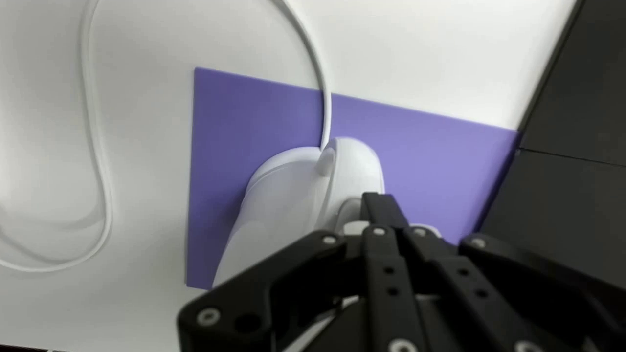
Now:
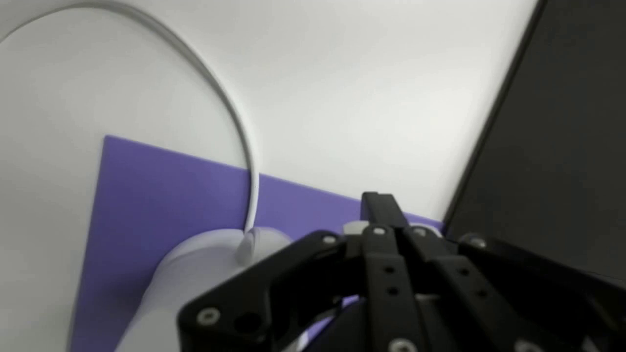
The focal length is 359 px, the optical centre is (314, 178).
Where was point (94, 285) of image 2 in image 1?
[200, 199]
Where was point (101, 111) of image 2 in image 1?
[190, 45]
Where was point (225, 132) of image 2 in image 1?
[298, 55]
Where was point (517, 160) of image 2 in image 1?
[605, 57]
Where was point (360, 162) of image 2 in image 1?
[429, 73]
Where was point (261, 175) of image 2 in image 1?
[333, 94]
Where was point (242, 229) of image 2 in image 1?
[319, 146]
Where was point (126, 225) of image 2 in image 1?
[220, 148]
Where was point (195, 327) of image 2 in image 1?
on the gripper
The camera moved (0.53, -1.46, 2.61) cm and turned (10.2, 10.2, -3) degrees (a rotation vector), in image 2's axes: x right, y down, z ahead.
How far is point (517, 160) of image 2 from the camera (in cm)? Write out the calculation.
Same point in image 1: (605, 57)
Lens distortion: small
With the camera's turn undone = (605, 57) rotated by (-10.2, -10.2, 3) degrees = (507, 146)
Parallax in y = 146 - 160 = -14 px
Pixels from centre = 146 - 178 = -32 px
Depth = (focal length × move down - pixels from centre × move ahead) / parallax = (359 × (-1.46) - (-32) × 2.61) / (-14) = (-524.14 - (-83.52)) / (-14) = -440.62 / (-14) = 31.5 cm
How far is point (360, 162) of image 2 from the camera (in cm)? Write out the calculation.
Same point in image 1: (429, 73)
Lens distortion: small
With the camera's turn undone = (429, 73) rotated by (-10.2, -10.2, 3) degrees = (362, 147)
Parallax in y = 147 - 162 = -15 px
Pixels from centre = 147 - 178 = -31 px
Depth = (focal length × move down - pixels from centre × move ahead) / parallax = (359 × (-1.46) - (-31) × 2.61) / (-15) = (-524.14 - (-80.91)) / (-15) = -443.23 / (-15) = 29.5 cm
